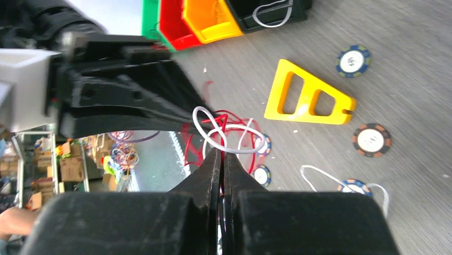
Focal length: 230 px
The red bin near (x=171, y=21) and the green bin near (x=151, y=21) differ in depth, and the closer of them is the red bin.
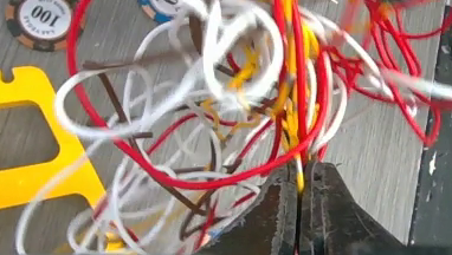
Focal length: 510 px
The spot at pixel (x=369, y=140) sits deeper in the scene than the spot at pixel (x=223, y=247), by 26.7 cm.
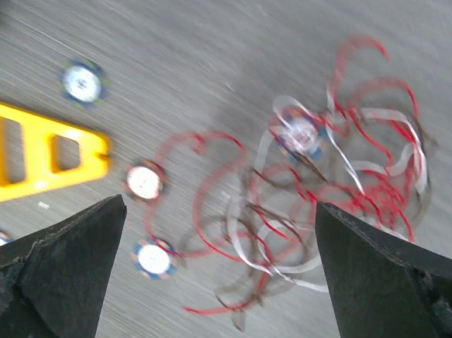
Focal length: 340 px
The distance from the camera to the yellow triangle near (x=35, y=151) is 28.7 cm.
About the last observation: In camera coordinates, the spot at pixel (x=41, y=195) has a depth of 31.2 cm.
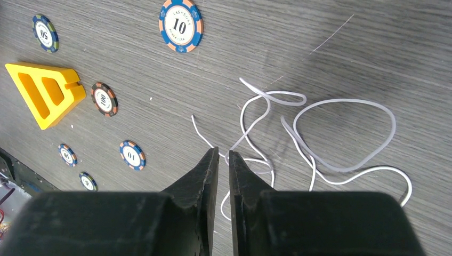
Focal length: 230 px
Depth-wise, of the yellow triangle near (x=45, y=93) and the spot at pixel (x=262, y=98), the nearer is the spot at pixel (x=262, y=98).
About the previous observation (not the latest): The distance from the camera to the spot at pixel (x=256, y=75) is 27.1 cm.
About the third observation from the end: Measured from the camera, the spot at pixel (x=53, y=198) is 29.4 cm away.
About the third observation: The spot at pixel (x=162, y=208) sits 30.1 cm from the camera.
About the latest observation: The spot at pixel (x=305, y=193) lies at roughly 3.5 cm from the camera.
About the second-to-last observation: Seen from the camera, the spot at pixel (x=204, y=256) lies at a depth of 30.6 cm.
